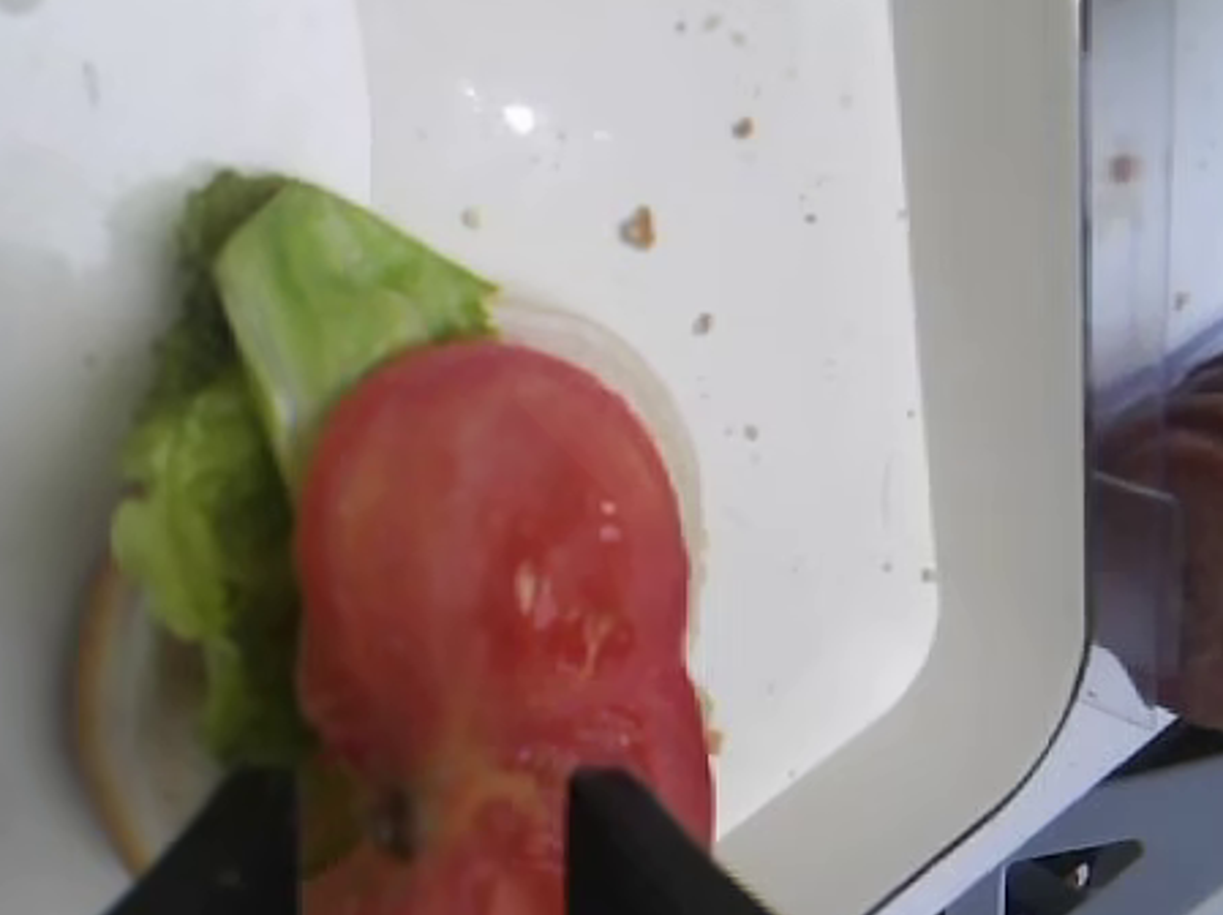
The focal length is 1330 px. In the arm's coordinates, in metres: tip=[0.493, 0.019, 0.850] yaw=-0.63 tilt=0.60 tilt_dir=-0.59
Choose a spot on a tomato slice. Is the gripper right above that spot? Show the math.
Tomato slice: pixel (491, 654)
Spot straight below the gripper: (342, 794)
Error right in the image ≈ 0.012 m
Error up in the image ≈ 0.015 m
Image right, in the arm's axes = (cos(yaw), sin(yaw)) = (cos(-0.63), sin(-0.63)) = (0.808, -0.589)
Image up, in the arm's axes = (-sin(yaw), cos(yaw)) = (0.589, 0.808)
Move = error right × image right + error up × image up = 0.012 × (0.808, -0.589) + 0.015 × (0.589, 0.808) = (0.019, 0.005) m
Target = tip + move = (0.493, 0.019) + (0.019, 0.005) = (0.512, 0.024) m
Distance to move = √(0.019² + 0.005²) = 0.01965 m
Lined up (within 0.02 m)? 0.01965 < 0.02, so yes
